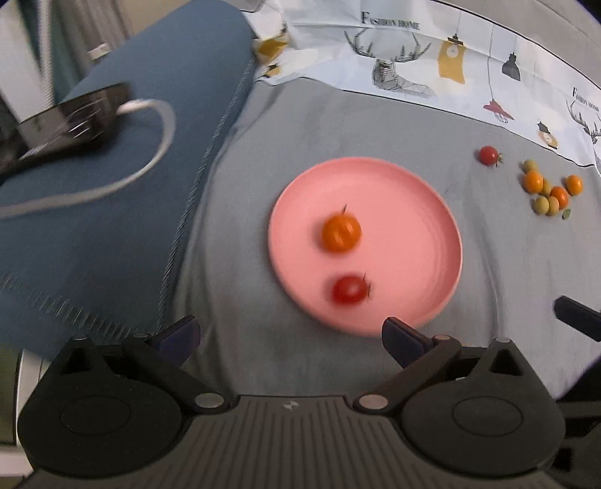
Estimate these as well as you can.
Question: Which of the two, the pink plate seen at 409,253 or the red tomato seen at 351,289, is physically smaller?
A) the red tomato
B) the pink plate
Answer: A

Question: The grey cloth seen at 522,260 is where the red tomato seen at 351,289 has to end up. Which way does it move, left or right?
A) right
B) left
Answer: A

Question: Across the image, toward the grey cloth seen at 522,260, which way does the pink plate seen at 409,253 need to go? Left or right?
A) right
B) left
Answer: A

